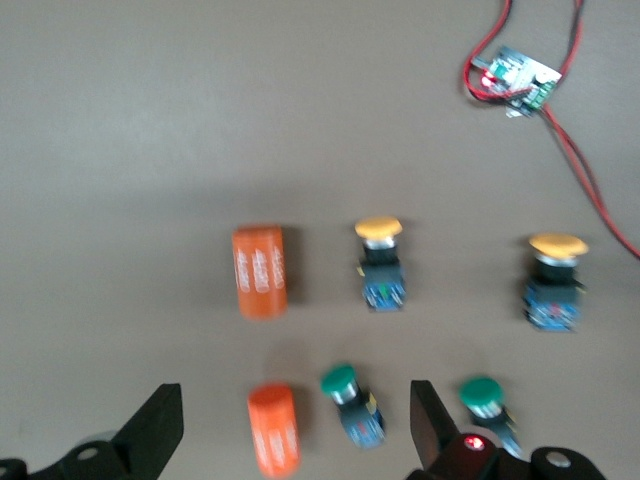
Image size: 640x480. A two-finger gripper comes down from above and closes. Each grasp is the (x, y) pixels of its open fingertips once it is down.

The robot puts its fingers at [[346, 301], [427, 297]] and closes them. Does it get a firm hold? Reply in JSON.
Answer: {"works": true}

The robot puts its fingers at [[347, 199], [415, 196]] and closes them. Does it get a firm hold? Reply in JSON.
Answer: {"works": false, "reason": "misses"}

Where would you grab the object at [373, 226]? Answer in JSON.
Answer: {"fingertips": [[349, 262], [414, 259]]}

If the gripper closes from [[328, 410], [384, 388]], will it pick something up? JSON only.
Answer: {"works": true}

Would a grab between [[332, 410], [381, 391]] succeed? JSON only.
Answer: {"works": true}

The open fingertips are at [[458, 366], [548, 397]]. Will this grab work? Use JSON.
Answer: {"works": false, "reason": "slips"}

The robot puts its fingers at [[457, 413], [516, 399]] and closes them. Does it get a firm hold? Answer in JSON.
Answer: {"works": true}

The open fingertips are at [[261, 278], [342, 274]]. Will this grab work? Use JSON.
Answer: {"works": false, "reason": "finger_hits_object"}

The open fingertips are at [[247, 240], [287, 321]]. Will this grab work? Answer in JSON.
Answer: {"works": false, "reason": "finger_hits_object"}

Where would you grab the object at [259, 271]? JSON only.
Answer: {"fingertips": [[223, 261], [309, 264]]}

